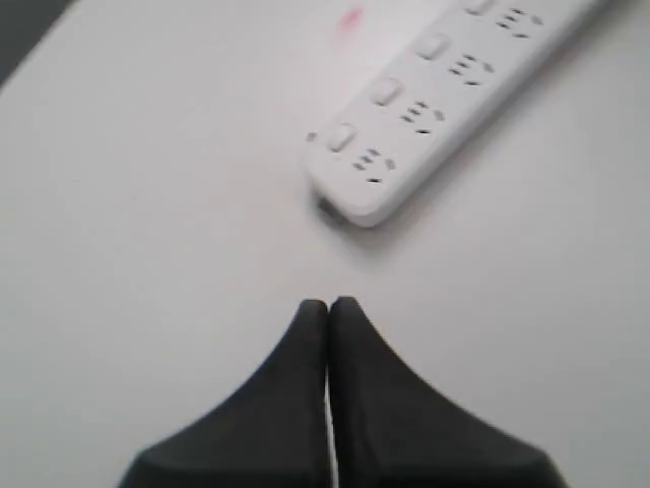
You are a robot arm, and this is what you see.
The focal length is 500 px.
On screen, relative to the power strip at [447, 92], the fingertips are lower.
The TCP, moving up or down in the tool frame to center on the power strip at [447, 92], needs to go 3.8 cm up.
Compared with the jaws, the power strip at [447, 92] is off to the right.
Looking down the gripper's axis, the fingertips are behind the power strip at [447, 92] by 21.2 cm.
